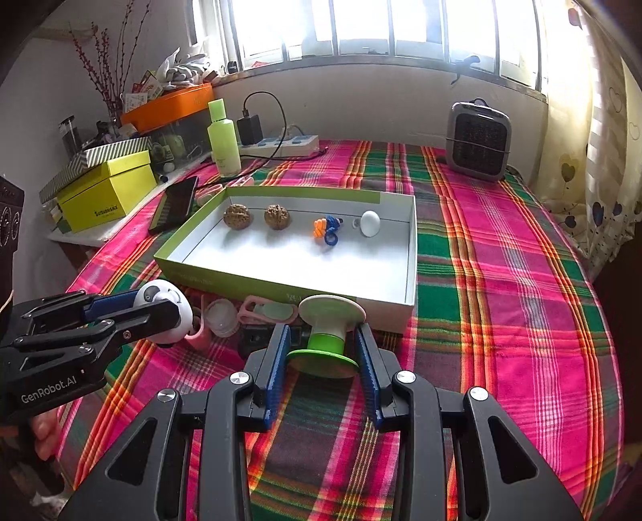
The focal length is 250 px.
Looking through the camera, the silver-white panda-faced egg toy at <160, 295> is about 13.4 centimetres away.
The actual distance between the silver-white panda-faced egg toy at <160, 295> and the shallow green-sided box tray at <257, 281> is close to 7.0 centimetres.
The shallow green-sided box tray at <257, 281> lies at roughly 17.5 centimetres from the camera.
